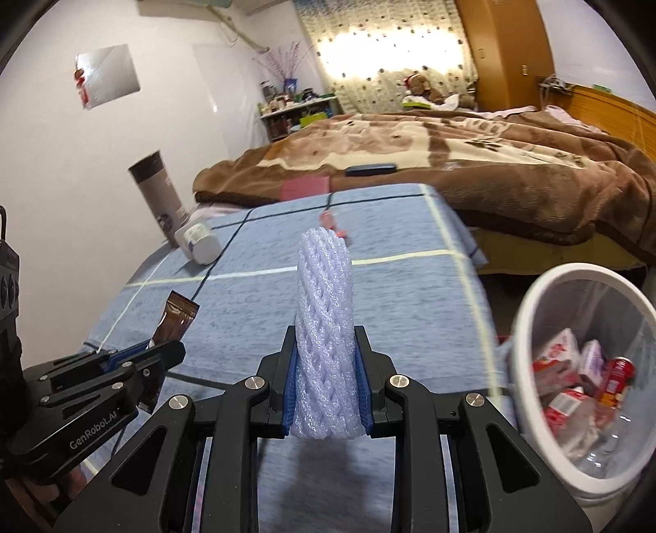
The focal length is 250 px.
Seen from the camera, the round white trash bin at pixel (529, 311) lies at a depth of 0.156 metres.
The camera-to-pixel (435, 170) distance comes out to 0.538 metres.
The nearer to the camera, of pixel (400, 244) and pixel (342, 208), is pixel (400, 244).
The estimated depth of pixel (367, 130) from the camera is 0.896 metres.
